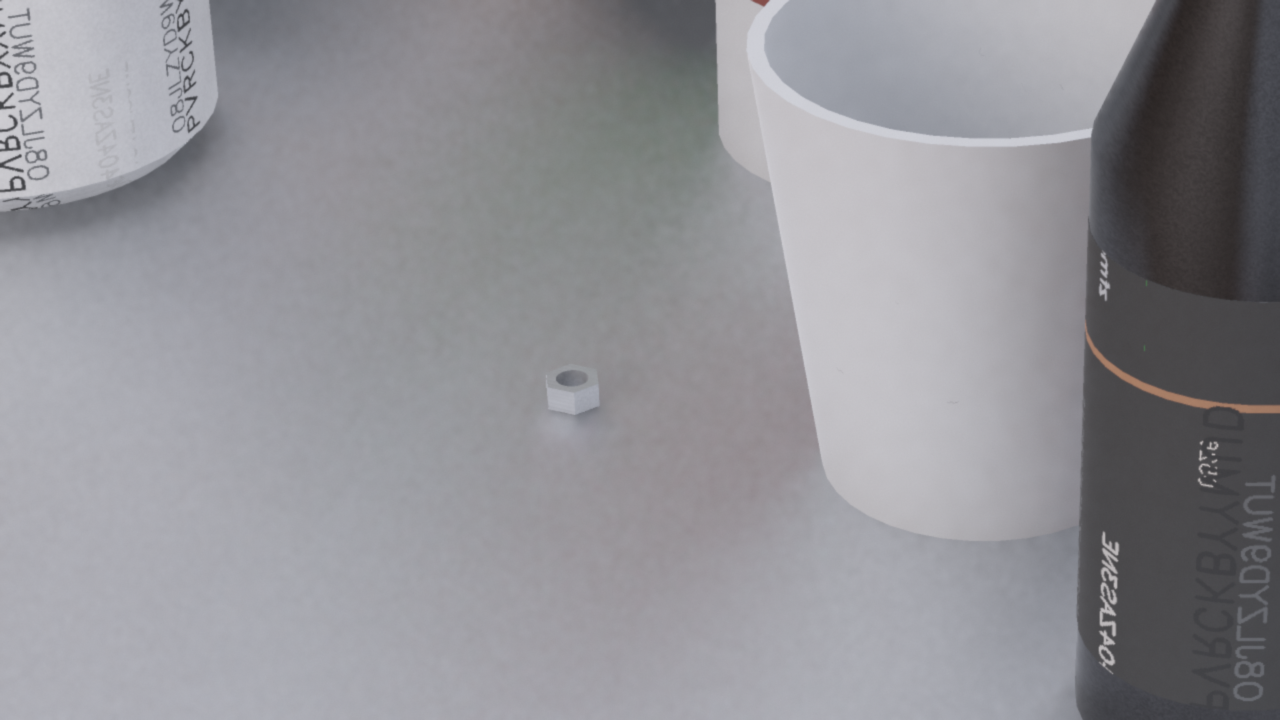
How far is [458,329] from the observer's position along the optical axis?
2.441 feet

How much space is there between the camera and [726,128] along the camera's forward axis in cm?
80.6

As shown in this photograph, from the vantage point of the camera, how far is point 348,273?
766 mm

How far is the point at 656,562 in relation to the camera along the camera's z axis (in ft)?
2.19

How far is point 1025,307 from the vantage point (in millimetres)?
639

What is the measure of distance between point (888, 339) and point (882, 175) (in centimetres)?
3.5

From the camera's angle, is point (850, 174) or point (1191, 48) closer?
point (1191, 48)

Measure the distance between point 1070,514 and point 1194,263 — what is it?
0.387 ft

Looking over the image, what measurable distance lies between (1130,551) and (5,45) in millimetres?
287

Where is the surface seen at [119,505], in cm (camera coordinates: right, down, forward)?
(-9.5, 2.7, 69.1)

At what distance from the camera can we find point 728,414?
28.04 inches

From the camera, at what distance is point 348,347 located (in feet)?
2.42

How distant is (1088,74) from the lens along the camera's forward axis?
2.259 feet

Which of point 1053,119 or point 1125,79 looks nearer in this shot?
point 1125,79

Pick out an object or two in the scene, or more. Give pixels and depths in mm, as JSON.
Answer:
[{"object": "nut", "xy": [572, 389], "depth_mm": 712}]

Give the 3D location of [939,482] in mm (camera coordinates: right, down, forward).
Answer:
(53, 21, 664)

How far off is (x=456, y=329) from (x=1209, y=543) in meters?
0.21

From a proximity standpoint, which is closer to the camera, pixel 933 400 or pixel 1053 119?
pixel 933 400
